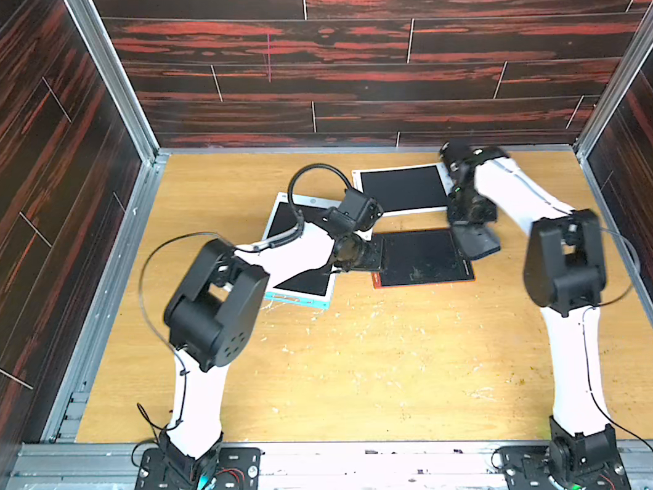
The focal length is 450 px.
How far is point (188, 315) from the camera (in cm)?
53.2
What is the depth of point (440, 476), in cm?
75.6
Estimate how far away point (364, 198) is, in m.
0.777
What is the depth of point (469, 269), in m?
0.995
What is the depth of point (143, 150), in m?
1.223
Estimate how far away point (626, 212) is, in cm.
107.4
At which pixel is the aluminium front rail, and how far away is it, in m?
(311, 483), 0.743 m
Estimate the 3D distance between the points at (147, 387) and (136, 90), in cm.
68.6
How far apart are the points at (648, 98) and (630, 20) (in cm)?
17.4
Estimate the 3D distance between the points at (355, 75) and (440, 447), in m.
0.788
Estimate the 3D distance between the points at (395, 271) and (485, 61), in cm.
51.8
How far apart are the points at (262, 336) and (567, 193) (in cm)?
80.8
